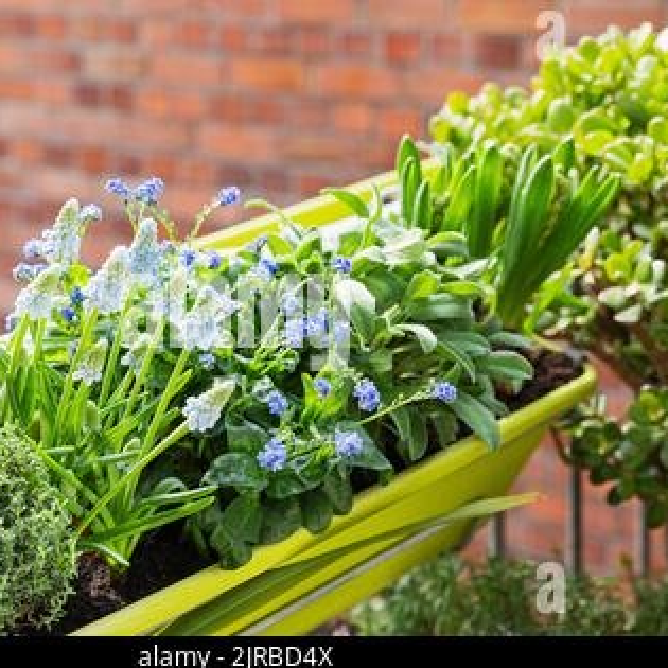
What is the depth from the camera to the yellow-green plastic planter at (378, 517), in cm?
141.7
